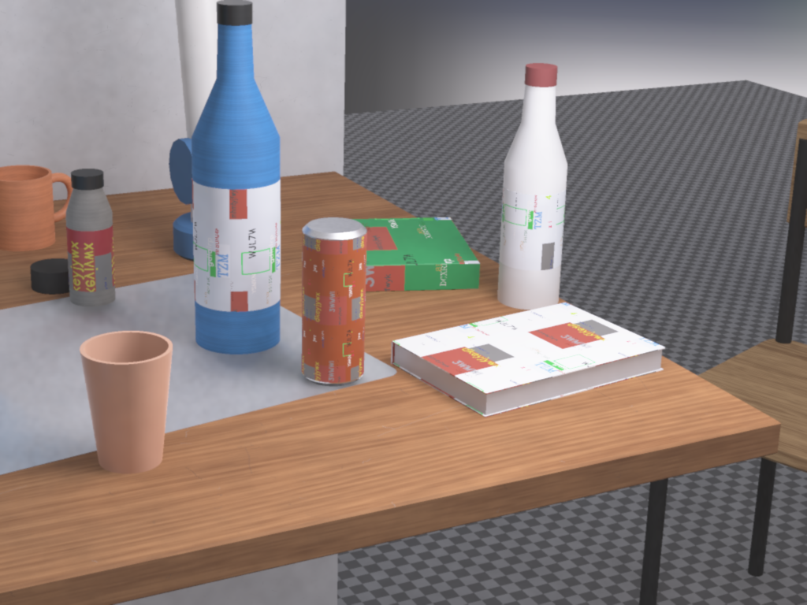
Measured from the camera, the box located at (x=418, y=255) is 151 cm away.
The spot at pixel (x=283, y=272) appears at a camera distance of 153 cm.
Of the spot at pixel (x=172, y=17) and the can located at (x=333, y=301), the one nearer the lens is the can located at (x=333, y=301).
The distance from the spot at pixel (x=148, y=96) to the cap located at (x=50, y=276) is 40 cm.
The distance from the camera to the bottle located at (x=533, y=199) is 141 cm.
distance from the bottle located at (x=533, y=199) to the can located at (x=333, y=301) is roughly 27 cm
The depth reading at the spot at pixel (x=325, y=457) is 113 cm.
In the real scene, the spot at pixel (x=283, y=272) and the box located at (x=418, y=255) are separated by 14 cm, point to point.
